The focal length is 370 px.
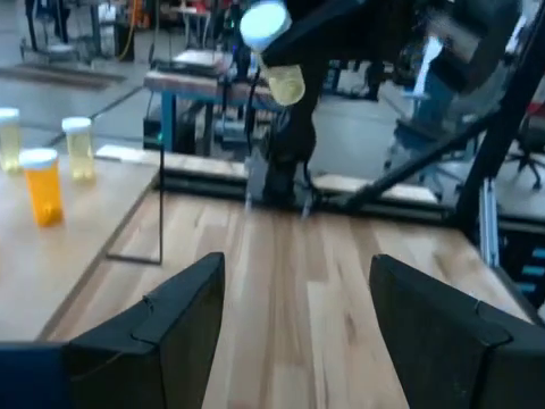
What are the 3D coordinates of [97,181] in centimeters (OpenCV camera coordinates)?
(-18.7, -2.5, 39.0)

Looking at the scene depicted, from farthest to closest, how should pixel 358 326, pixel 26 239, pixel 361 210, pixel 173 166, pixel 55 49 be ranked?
1. pixel 55 49
2. pixel 173 166
3. pixel 361 210
4. pixel 358 326
5. pixel 26 239

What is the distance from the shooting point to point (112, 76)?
4.66 metres

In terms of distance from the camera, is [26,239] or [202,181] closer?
[26,239]

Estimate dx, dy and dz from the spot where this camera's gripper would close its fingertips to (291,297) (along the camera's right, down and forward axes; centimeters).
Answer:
(1.5, 10.3, 37.7)

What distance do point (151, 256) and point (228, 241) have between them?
4.68 inches

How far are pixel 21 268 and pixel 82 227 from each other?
0.06 m

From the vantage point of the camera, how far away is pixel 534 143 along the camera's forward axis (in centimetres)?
350.0

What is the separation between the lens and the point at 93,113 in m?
3.42

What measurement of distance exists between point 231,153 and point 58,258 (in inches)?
92.80

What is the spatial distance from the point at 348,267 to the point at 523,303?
0.26 m

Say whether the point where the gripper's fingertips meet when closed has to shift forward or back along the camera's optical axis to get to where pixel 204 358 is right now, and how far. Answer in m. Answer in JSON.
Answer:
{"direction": "back", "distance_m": 0.026}

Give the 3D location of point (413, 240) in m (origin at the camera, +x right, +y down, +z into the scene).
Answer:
(0.253, 0.064, 0.658)

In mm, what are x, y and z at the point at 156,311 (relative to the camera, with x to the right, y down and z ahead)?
(-22, 20, 68)

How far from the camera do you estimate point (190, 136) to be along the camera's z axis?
239.1 cm

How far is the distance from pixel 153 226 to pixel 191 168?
221 mm

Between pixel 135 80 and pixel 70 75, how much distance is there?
740mm

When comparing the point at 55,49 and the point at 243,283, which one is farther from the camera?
the point at 55,49

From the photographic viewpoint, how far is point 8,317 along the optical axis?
225mm

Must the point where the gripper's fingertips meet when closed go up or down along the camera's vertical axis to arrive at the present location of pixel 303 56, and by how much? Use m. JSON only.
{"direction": "up", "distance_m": 0.110}

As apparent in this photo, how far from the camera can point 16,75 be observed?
411.8cm

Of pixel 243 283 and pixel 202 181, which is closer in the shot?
pixel 243 283

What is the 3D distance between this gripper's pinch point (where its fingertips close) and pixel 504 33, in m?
0.19

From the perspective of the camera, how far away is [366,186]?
68.8 cm

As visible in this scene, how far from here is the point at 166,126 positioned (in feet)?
5.53

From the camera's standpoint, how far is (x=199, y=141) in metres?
2.65

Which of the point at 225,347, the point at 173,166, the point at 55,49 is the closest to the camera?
the point at 225,347
